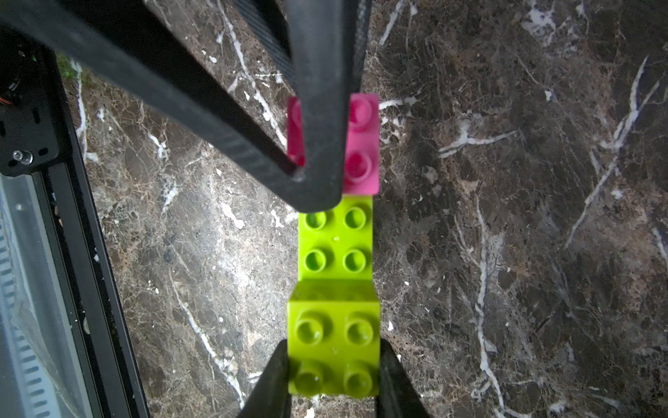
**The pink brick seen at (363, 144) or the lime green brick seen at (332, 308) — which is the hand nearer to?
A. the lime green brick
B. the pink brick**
A

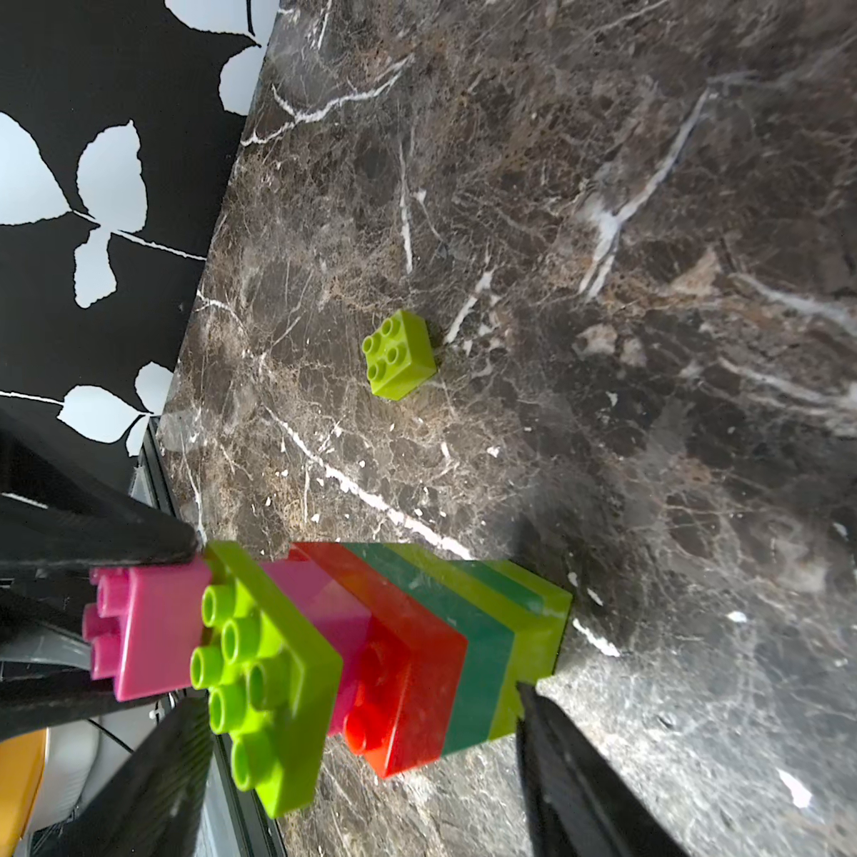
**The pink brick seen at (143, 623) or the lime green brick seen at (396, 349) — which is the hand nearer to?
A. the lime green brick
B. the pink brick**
B

